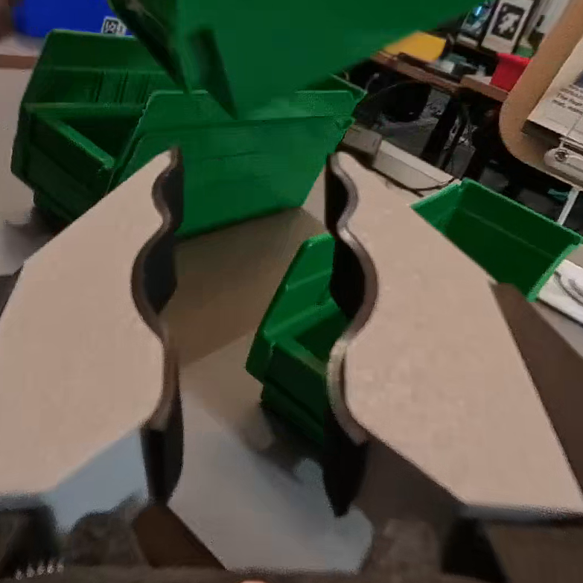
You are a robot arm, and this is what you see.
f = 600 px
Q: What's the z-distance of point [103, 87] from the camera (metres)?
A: About 0.42 metres.
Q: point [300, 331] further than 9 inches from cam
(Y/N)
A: Y.
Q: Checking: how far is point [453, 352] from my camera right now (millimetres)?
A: The camera is 84 millimetres from point [453, 352].
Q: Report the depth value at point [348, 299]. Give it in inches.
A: 4 inches.
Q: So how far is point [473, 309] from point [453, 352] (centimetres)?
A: approx 1 centimetre
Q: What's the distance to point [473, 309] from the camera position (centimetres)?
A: 9 centimetres.
